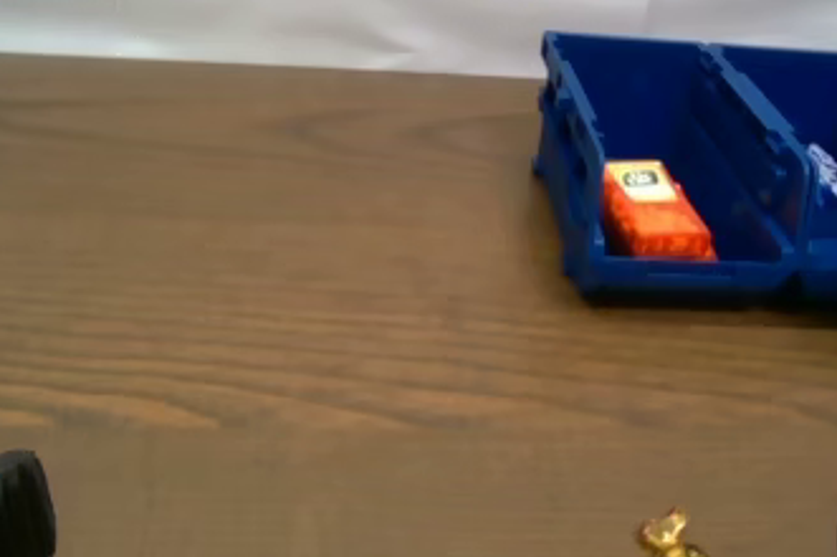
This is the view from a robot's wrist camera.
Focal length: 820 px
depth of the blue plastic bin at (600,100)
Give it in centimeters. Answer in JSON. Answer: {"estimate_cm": 49.0}
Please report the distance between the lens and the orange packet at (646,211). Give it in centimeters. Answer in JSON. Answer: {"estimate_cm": 38.5}
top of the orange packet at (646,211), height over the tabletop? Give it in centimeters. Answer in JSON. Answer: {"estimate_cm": 5.1}
